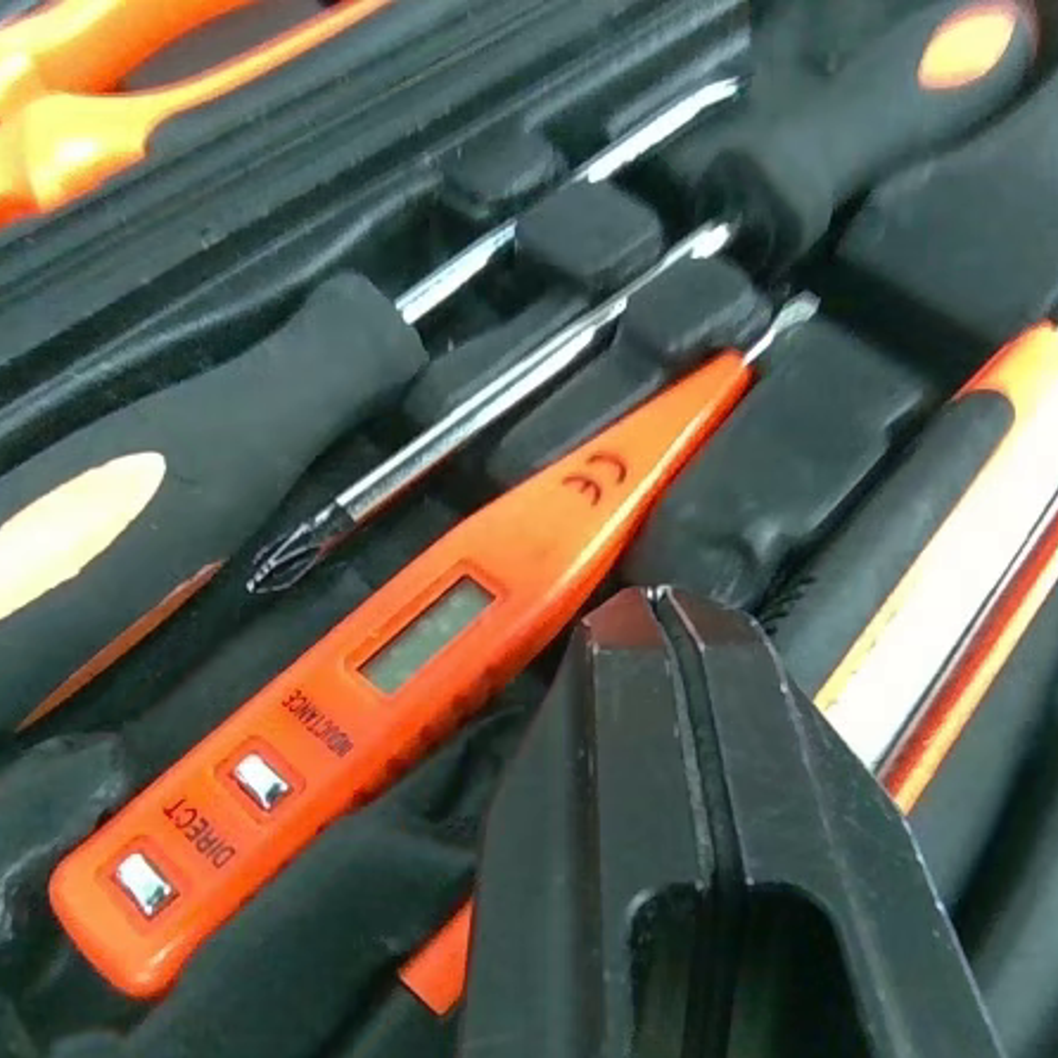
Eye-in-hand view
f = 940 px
Question: Width of the slim orange tester screwdriver located at (x=413, y=686) greater than 3 centimetres? Return a boolean.
Answer: False

Question: how long is the slim orange tester screwdriver located at (x=413, y=686)
Report lengths in cm. A rough figure will do. Spell it out.
Answer: Ten centimetres

